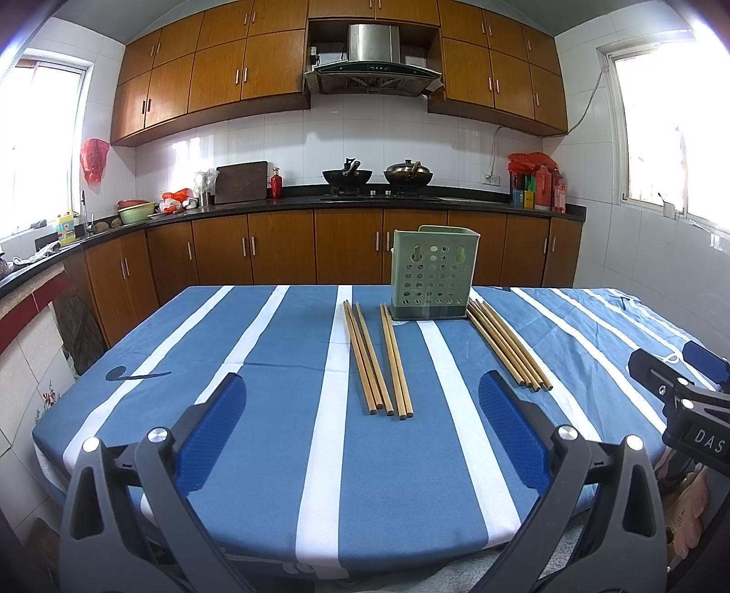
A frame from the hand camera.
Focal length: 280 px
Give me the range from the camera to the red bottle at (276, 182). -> Around 1840 millimeters
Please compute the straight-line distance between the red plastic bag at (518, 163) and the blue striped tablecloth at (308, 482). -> Around 2454 millimeters
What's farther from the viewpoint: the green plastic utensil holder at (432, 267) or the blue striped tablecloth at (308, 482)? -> The green plastic utensil holder
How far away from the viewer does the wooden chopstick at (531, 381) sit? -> Around 284 millimeters
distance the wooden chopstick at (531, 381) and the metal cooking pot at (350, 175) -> Around 1557 millimeters
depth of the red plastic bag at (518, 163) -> Around 1847 millimeters
